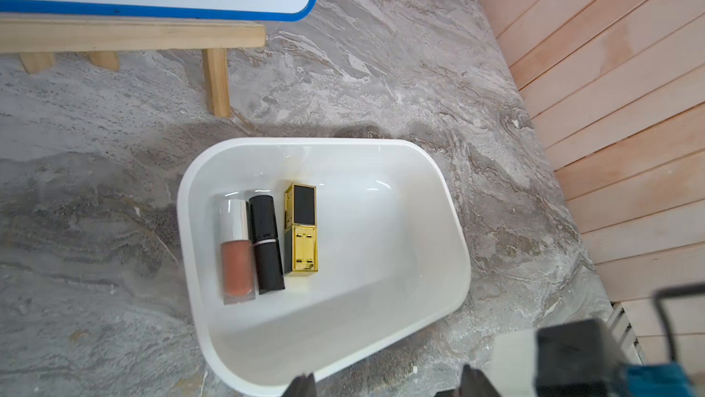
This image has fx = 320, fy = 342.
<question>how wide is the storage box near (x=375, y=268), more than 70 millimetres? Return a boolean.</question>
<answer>True</answer>
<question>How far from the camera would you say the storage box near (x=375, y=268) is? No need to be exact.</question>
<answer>325 millimetres.</answer>
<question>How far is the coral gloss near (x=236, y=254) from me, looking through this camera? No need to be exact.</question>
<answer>237 millimetres.</answer>
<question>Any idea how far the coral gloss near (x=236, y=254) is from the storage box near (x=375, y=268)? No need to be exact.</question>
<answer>136 millimetres.</answer>
